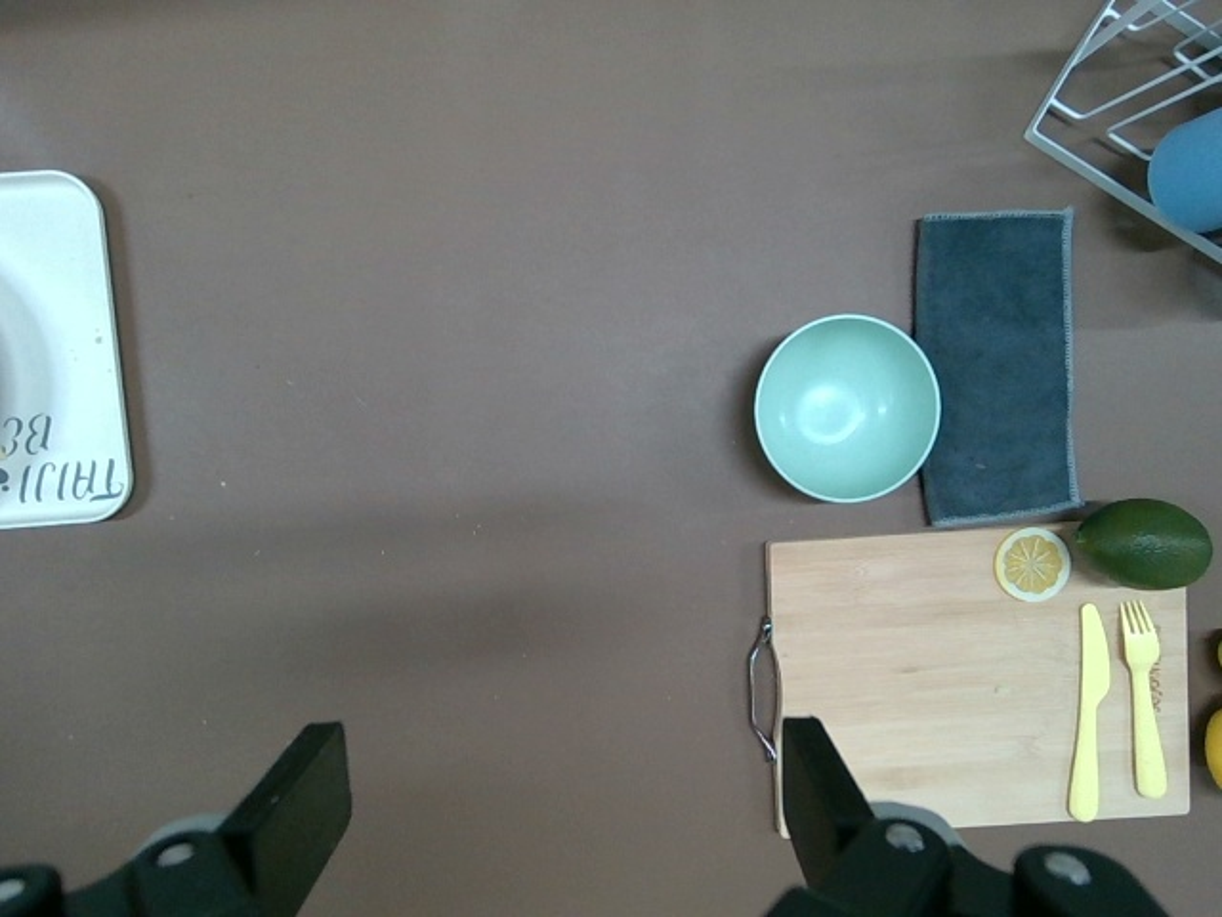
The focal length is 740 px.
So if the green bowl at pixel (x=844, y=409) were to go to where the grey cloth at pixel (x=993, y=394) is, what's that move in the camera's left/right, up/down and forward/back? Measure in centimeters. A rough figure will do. Right by 12 centimeters, then up by 1 centimeter, then forward by 1 centimeter
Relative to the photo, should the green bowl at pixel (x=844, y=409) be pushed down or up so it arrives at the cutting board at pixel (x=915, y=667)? Down
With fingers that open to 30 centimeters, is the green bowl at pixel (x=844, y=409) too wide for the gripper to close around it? No
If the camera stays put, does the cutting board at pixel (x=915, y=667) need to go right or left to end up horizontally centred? Left
